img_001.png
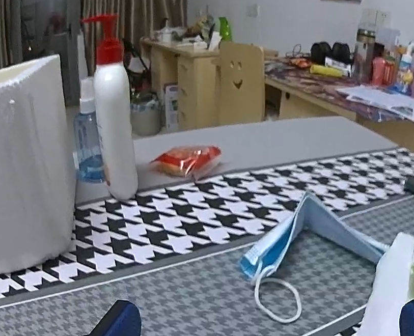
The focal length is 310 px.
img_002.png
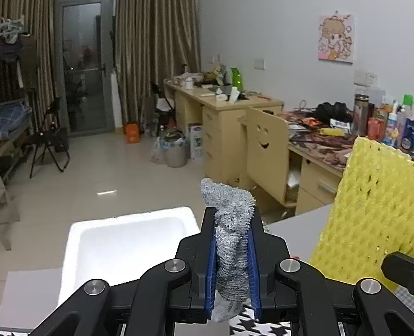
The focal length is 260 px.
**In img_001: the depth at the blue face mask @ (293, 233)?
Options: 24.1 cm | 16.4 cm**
24.1 cm

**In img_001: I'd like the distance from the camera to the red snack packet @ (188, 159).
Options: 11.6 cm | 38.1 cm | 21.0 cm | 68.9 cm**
38.1 cm

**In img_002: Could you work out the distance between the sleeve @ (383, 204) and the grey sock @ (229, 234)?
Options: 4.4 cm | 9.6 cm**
9.6 cm

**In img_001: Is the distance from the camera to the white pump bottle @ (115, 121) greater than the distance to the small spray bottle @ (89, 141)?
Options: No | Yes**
No

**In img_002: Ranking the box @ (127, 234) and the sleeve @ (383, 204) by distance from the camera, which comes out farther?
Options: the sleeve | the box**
the box

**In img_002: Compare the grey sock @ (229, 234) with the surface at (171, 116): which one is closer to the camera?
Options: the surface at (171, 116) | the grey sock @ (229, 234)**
the grey sock @ (229, 234)

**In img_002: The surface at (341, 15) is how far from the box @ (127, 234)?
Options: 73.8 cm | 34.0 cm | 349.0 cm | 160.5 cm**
160.5 cm

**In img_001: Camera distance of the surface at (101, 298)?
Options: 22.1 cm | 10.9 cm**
22.1 cm

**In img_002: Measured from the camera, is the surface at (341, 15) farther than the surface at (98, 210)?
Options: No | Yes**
No

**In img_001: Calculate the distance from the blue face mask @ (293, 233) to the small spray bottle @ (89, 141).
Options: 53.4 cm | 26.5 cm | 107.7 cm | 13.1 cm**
26.5 cm

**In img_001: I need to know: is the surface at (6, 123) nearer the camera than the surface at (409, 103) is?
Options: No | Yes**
Yes

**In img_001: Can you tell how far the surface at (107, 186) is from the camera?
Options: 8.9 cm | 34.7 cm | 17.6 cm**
34.7 cm

